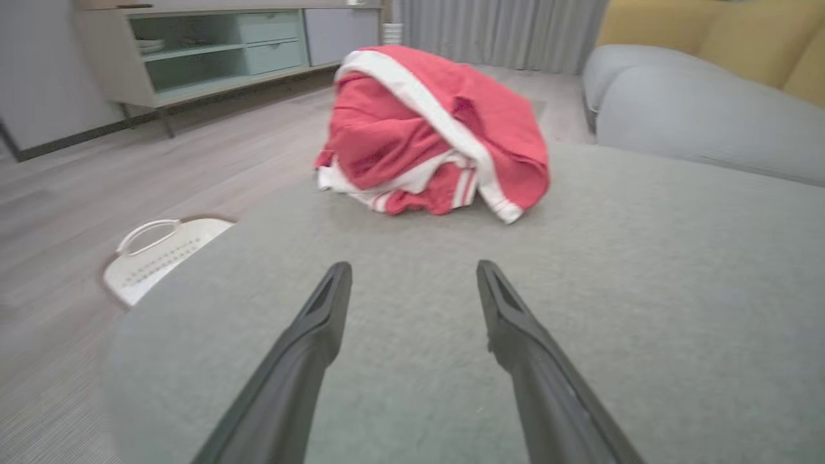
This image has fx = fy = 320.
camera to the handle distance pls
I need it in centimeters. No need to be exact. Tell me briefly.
Depth: 62 cm.
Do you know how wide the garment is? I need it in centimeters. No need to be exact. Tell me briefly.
About 18 cm.
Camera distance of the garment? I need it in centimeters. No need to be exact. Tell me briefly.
Close to 24 cm.
